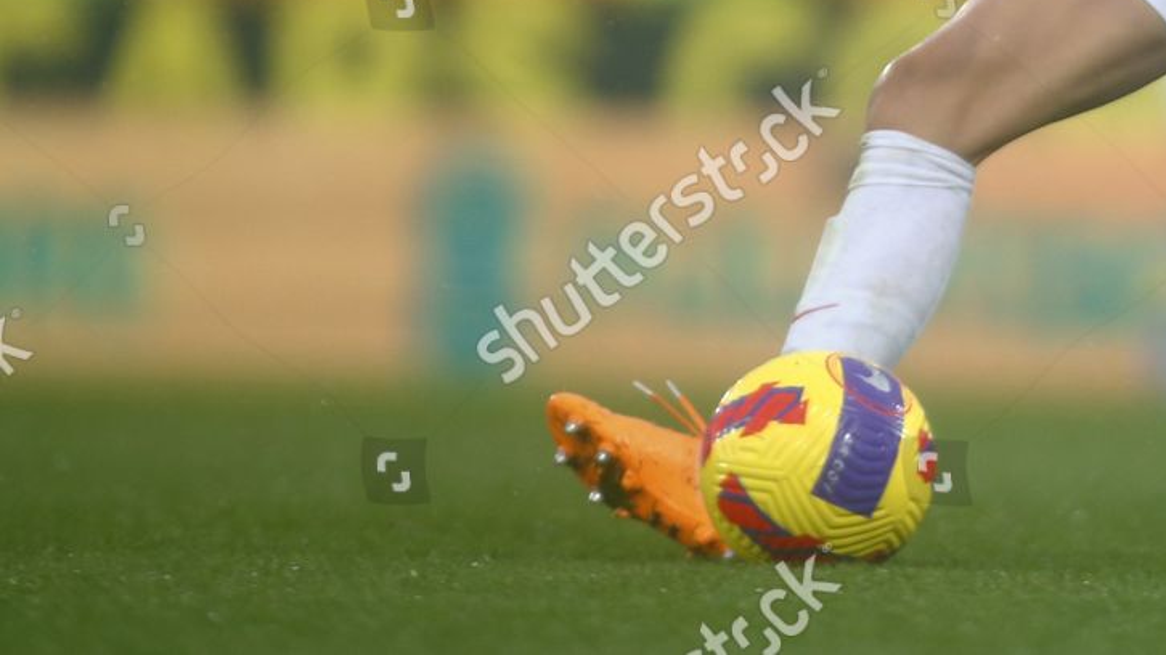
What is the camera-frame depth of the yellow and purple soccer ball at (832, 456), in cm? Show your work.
Edge pixels: (701, 455), (937, 455)
Real size parallel to the image plane ≈ 28.1 cm
Apparent size = 937 - 701 = 236 px
Focal length ≈ 6720 px
Distance from the camera = focal length * real size / apparent size = 6720 * 28.1 / 236 = 800.1 cm
